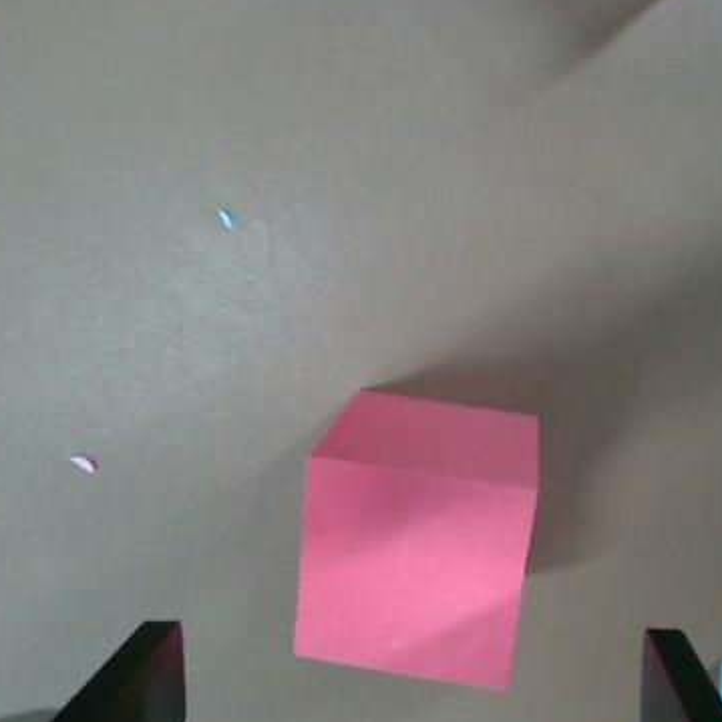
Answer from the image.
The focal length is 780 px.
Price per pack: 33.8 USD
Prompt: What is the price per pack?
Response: The price per pack is 33.8 USD.

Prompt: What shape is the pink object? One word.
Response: Cube

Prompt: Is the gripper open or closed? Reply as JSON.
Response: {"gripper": "open"}

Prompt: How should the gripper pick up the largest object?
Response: Grip opposite sides gently.

